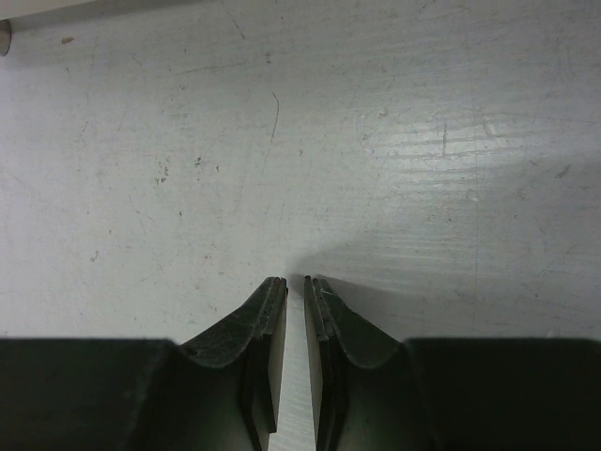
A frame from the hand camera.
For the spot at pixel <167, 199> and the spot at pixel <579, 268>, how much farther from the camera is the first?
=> 8.0 centimeters.
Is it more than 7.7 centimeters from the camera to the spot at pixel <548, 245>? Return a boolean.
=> True
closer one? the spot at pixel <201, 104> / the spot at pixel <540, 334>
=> The spot at pixel <540, 334>.
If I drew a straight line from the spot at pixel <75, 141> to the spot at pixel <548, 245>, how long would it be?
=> 24.7 centimeters.
